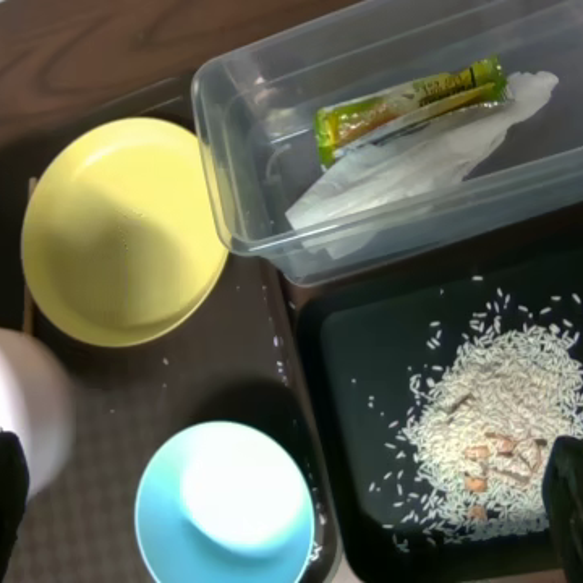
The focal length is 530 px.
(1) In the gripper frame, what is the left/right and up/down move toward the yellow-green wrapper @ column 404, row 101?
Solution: right 8.5 cm, then up 3.9 cm
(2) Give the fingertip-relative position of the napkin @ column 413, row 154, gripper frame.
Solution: right 9.0 cm, then up 0.6 cm, then forward 29.3 cm
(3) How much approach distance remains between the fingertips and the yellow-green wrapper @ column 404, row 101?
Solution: 31.8 cm
